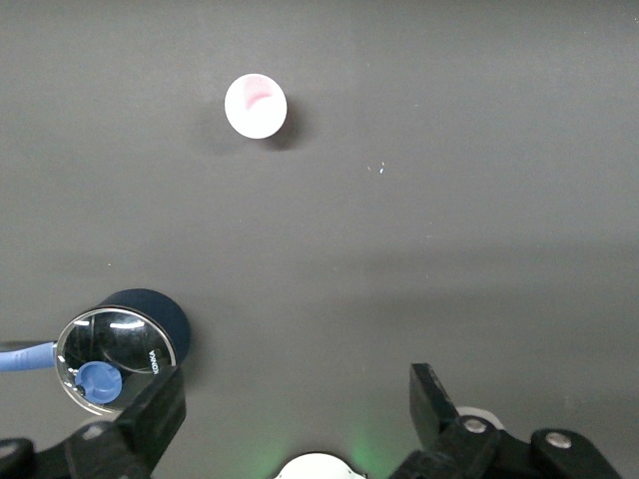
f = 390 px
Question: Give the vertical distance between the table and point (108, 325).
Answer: Point (108, 325) is 7.2 centimeters above the table.

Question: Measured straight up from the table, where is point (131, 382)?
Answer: Point (131, 382) is 9.4 centimeters above the table.

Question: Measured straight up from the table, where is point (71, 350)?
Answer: Relative to the table, the height of point (71, 350) is 8.0 centimeters.

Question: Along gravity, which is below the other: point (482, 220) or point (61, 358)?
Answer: The one that's lower is point (482, 220).

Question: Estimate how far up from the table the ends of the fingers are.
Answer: The fingertips are 44.0 centimeters off the table.

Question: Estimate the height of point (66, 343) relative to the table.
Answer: Point (66, 343) is 8.0 centimeters above the table.

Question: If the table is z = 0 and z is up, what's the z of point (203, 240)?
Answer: Measured up from the table, point (203, 240) is at 0.0 centimeters.

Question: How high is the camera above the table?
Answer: The lens's height over the table is 58.4 centimeters.

